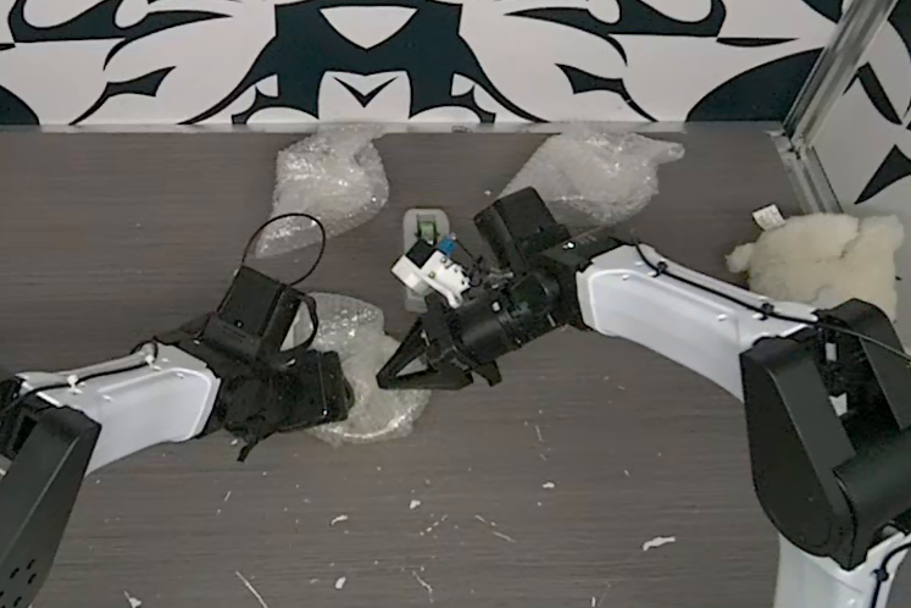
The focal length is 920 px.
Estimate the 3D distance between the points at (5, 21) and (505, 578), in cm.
85.6
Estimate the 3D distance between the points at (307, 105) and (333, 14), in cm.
14.8
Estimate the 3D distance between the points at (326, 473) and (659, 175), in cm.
53.4
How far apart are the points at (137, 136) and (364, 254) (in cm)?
37.1
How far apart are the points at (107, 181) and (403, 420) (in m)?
0.544
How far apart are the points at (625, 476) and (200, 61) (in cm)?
70.1
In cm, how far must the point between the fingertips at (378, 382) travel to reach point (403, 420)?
4.9
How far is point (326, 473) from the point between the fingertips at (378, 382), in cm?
11.9
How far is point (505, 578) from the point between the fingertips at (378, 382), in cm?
21.6
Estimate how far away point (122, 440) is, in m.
0.583
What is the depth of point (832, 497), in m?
0.512
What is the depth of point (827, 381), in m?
0.574
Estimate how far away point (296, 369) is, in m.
0.867
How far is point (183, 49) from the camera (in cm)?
117.4
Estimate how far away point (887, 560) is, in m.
0.559
